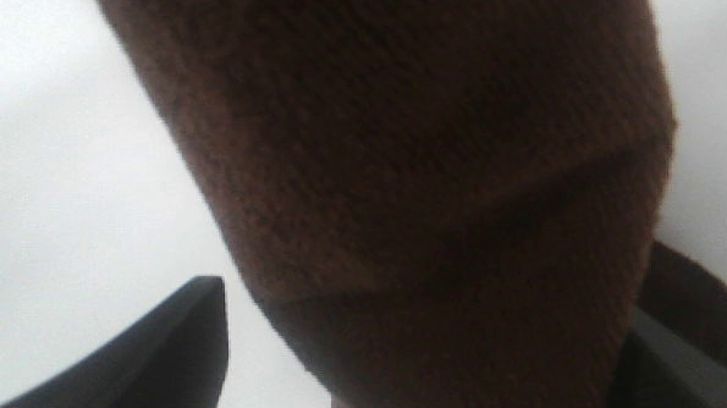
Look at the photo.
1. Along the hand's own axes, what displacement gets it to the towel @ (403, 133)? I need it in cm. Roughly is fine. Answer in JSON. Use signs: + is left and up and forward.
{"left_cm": 0, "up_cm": 5, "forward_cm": -3}
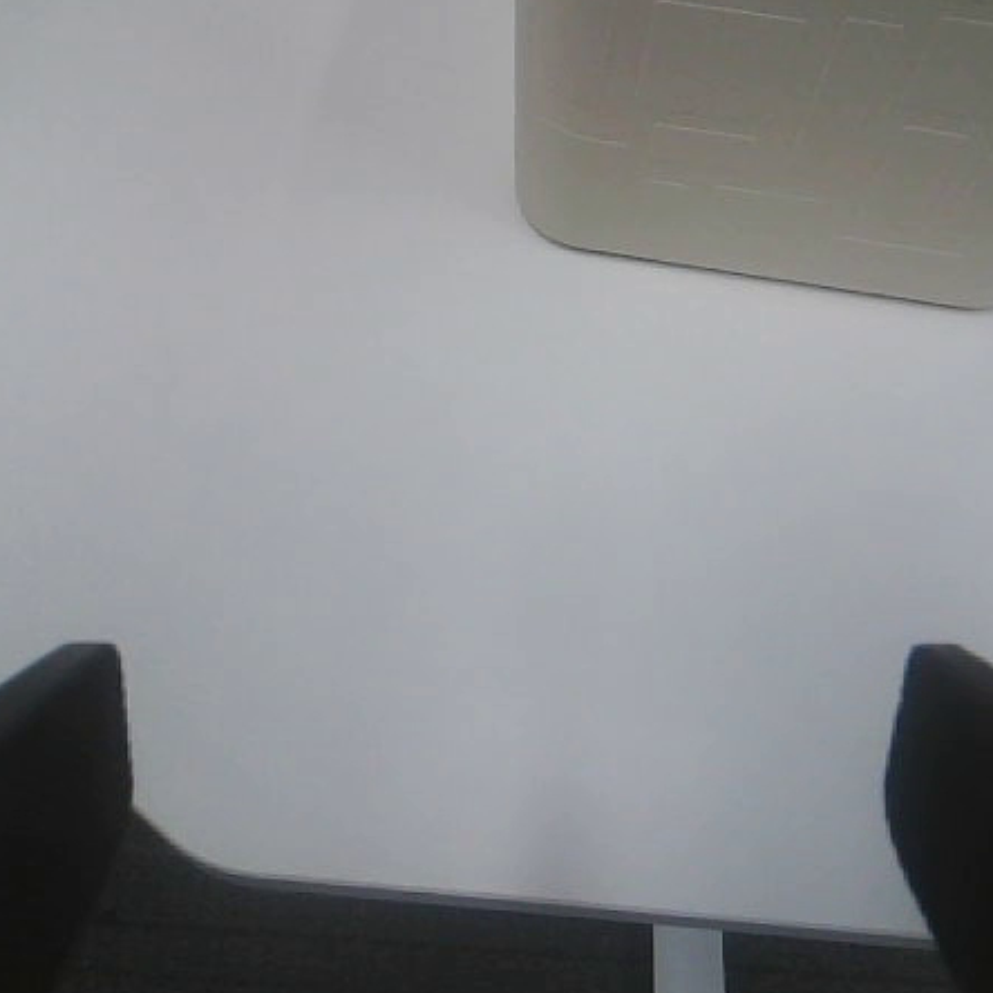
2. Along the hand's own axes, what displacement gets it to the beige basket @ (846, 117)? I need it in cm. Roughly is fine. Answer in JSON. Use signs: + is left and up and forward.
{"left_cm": -11, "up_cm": 4, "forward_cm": 27}
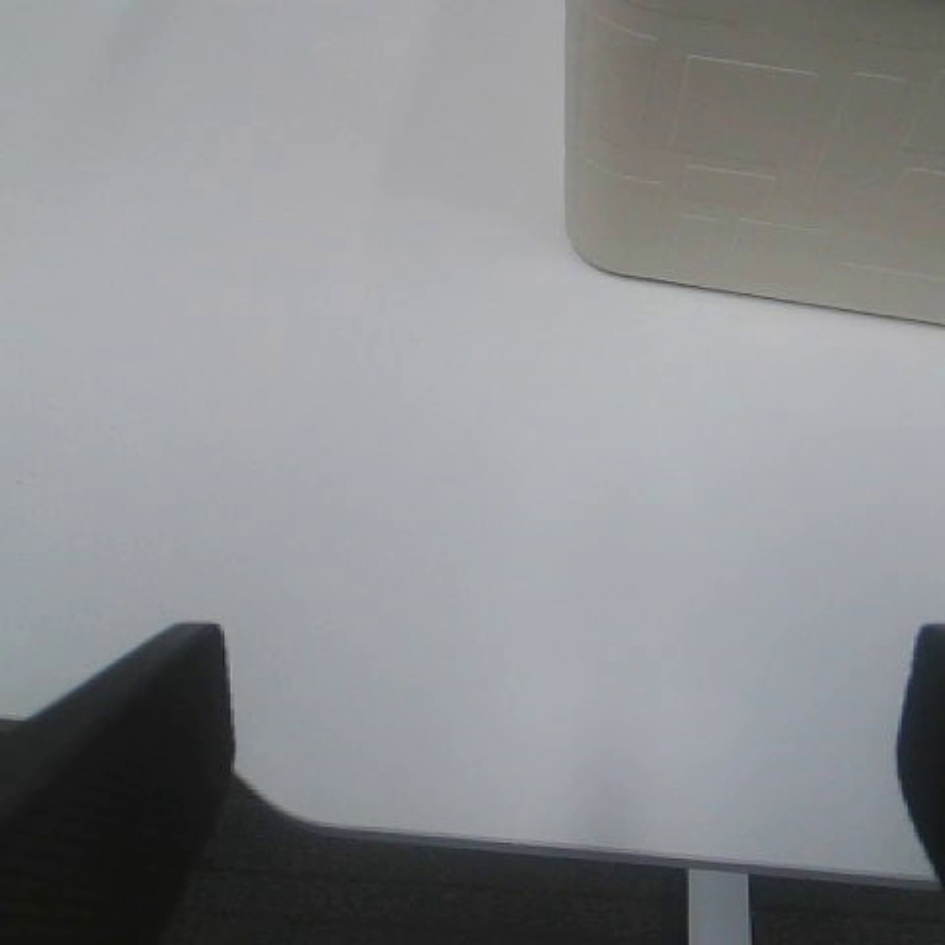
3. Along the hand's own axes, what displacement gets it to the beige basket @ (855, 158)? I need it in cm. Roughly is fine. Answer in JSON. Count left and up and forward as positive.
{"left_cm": -11, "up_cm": 4, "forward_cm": 27}
